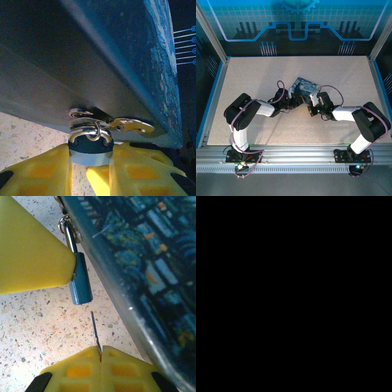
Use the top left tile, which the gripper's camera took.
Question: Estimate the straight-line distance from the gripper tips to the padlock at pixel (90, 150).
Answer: I'd put it at 12 millimetres.

